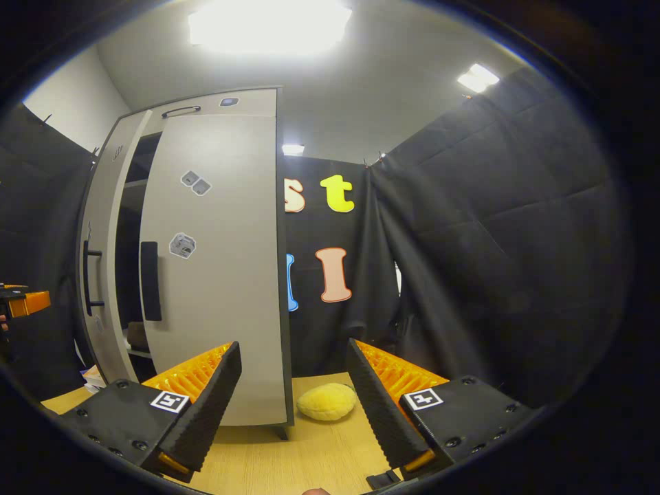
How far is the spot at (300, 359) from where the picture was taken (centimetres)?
96.9 cm

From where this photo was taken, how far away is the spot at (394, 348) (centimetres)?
114.2 cm

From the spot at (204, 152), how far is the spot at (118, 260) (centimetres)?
45.8 cm

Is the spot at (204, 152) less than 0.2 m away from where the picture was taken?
no

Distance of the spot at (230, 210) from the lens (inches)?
14.4 in

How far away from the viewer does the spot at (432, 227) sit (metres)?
0.918 m

